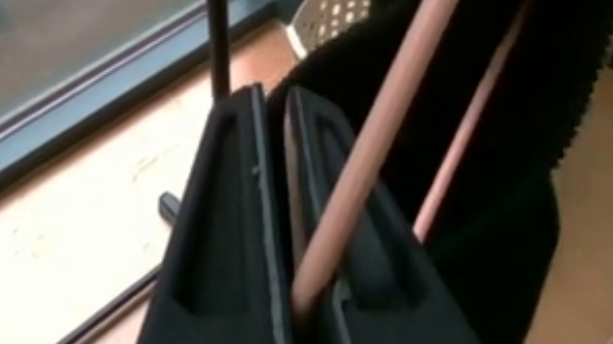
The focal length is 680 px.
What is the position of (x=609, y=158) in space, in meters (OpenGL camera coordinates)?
(0.600, 0.030, -1.420)

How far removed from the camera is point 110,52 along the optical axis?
1.396 metres

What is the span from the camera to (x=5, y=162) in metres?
1.277

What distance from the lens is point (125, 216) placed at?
1295mm

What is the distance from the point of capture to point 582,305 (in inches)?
48.65

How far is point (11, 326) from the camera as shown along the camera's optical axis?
1.154 m

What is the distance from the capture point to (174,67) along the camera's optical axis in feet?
4.795

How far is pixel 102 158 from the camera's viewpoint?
4.485ft

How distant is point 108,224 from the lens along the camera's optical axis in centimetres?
128.3

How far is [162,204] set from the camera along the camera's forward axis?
1308 millimetres

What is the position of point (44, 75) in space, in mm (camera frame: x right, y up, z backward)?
(-529, 195, -1300)
